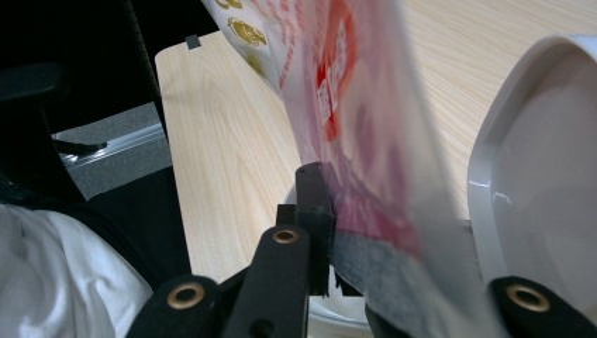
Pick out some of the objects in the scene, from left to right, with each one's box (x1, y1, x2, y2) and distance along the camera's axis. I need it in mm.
1. white cloth: [0, 204, 151, 337], 263 mm
2. black office chair: [0, 0, 193, 201], 424 mm

